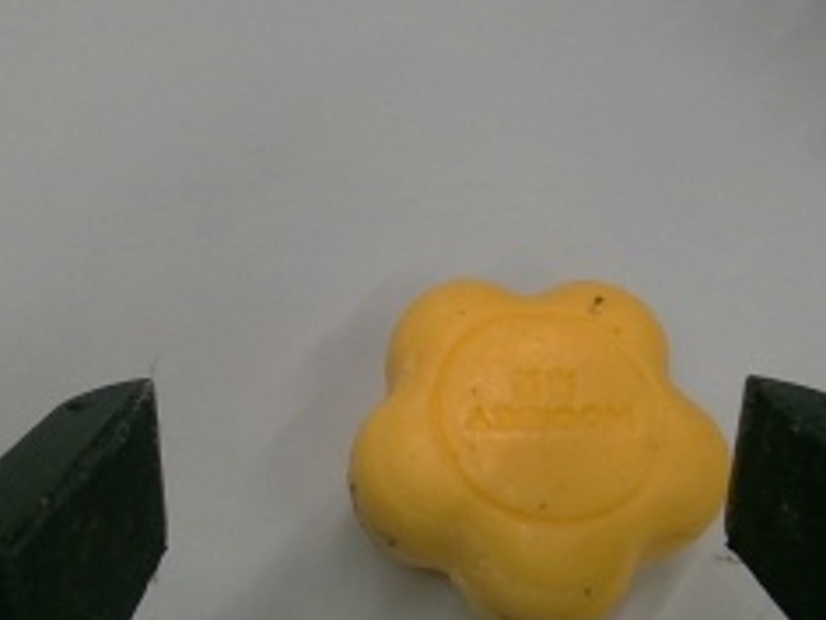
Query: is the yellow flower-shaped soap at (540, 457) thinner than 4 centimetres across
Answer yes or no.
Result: no
